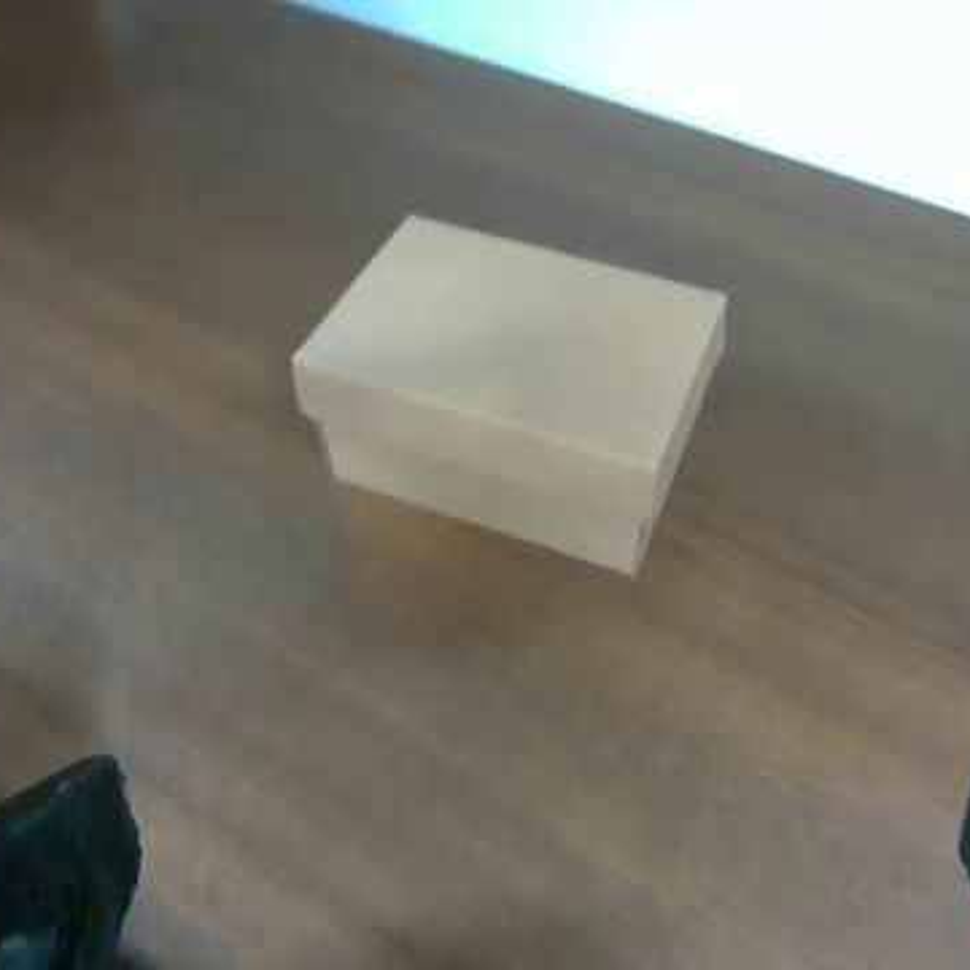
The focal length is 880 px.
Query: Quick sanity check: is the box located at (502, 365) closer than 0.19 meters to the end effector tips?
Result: no
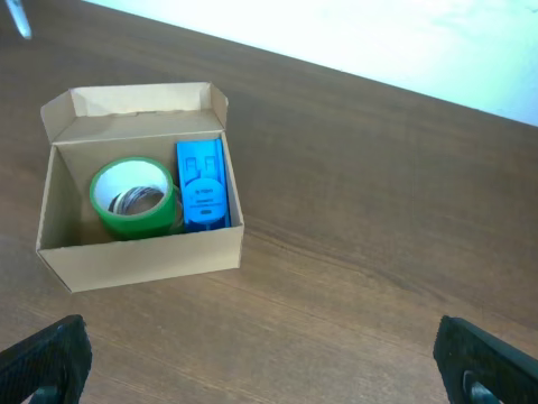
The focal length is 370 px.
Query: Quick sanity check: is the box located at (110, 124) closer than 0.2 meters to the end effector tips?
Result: no
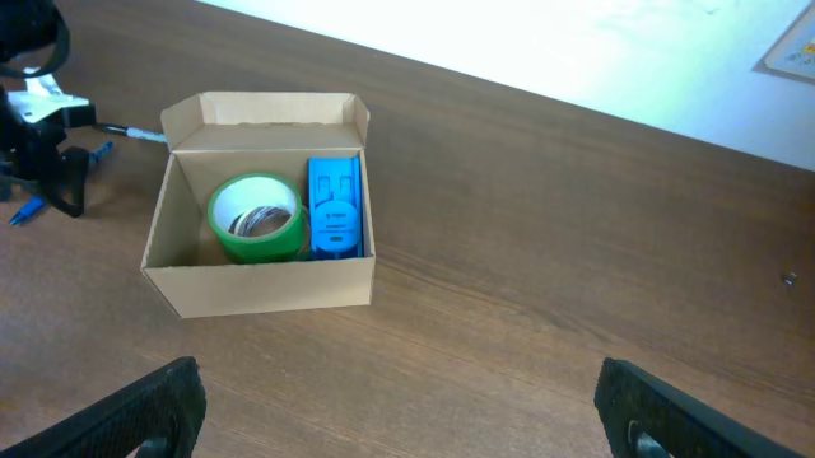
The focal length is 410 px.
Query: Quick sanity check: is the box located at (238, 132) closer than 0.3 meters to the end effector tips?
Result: no
